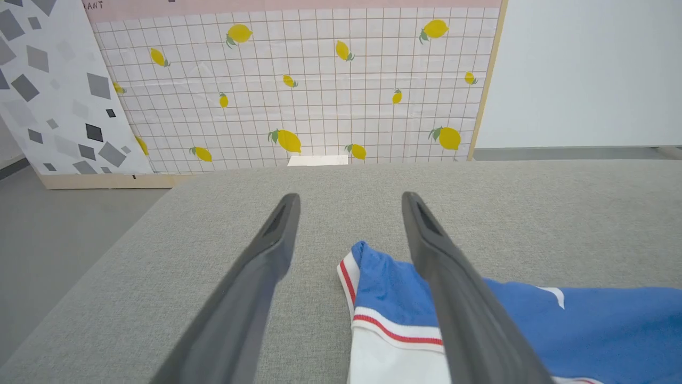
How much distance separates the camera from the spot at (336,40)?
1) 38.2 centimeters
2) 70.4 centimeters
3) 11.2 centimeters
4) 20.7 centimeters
2) 70.4 centimeters
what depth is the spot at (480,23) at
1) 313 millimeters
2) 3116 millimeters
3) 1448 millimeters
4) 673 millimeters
4) 673 millimeters
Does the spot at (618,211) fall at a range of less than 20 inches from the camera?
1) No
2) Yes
2) Yes
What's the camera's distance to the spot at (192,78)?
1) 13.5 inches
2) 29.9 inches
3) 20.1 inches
2) 29.9 inches
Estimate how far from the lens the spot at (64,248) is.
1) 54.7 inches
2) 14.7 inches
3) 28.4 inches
3) 28.4 inches
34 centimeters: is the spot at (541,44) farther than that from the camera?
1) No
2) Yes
2) Yes
